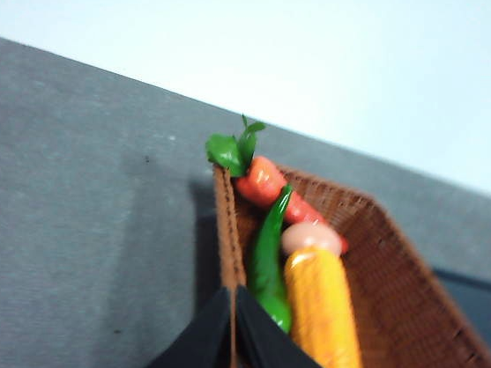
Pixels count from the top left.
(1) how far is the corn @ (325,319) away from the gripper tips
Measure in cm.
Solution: ~16.0 centimetres
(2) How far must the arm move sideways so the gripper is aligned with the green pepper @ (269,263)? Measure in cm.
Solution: Right: 2.8 centimetres
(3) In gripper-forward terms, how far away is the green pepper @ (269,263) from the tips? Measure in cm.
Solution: ~16.9 centimetres
